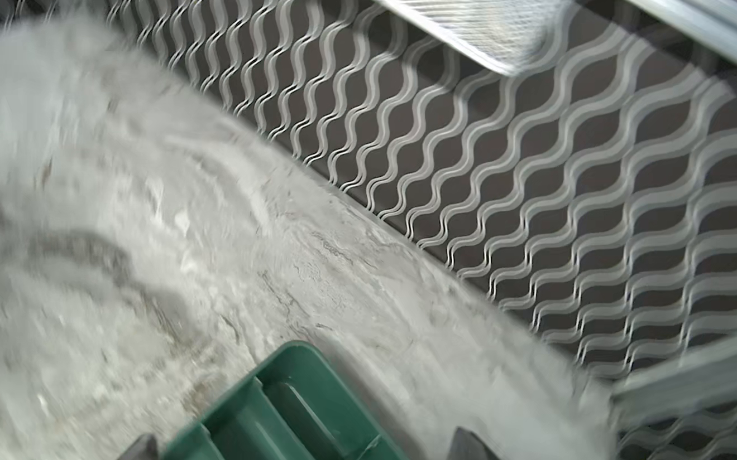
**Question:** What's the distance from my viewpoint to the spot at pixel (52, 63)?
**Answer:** About 56.8 cm

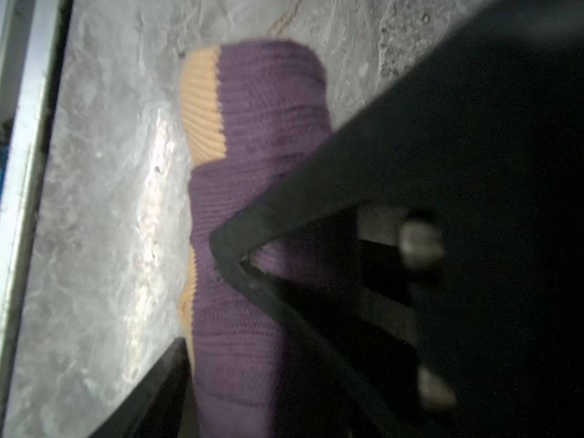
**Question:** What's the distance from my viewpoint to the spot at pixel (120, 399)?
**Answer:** About 8.9 cm

